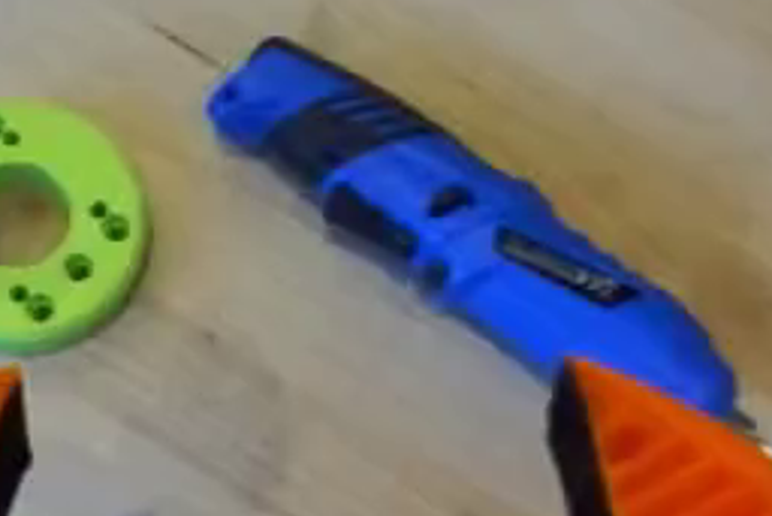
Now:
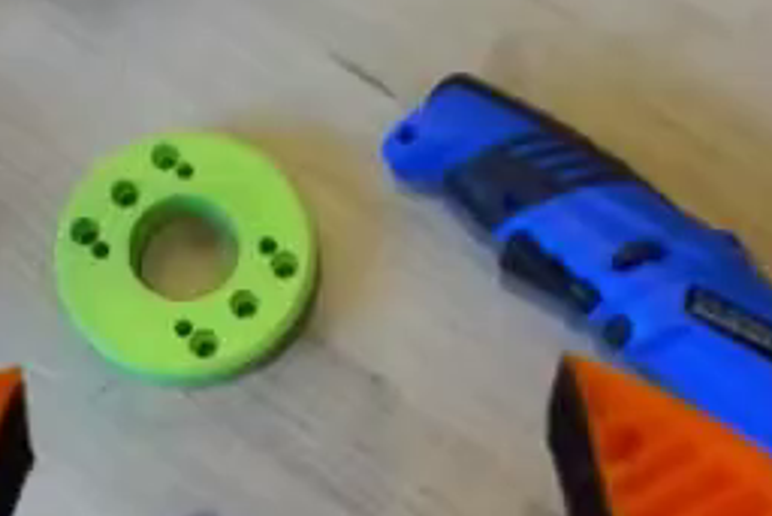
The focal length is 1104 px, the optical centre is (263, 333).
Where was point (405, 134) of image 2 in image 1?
[228, 95]
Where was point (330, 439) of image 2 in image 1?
[169, 394]
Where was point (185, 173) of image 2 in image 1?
[11, 140]
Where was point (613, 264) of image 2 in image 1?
[429, 210]
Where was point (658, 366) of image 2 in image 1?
[476, 304]
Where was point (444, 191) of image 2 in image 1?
[269, 149]
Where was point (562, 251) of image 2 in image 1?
[382, 202]
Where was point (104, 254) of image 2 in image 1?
out of view
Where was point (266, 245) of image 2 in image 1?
[97, 209]
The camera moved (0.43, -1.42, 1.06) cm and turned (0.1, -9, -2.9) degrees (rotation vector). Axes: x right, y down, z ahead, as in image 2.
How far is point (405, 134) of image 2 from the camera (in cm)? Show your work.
Same point in image 1: (228, 95)
Lens distortion: small
Without the rotation = (228, 95) rotated by (-0.1, 9, 2.9) degrees = (414, 98)
Parallax in y = 98 − 134 = -36 px
Pixels from centre = 98 − 333 = -235 px
Depth = (focal length × move down − pixels from centre × move ahead) ÷ parallax = (1104 × (-1.42) − (-235) × 1.06) ÷ (-36) = (-1567.68 − (-249.1)) ÷ (-36) = -1318.58 ÷ (-36) = 36.6 cm
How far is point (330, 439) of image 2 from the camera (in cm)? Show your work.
Same point in image 1: (169, 394)
Lens distortion: small
Without the rotation = (169, 394) rotated by (-0.1, 9, 2.9) degrees = (340, 395)
Parallax in y = 395 − 439 = -44 px
Pixels from centre = 395 − 333 = 62 px
Depth = (focal length × move down − pixels from centre × move ahead) ÷ parallax = (1104 × (-1.42) − 62 × 1.06) ÷ (-44) = (-1567.68 − 65.72) ÷ (-44) = -1633.4 ÷ (-44) = 37.1 cm
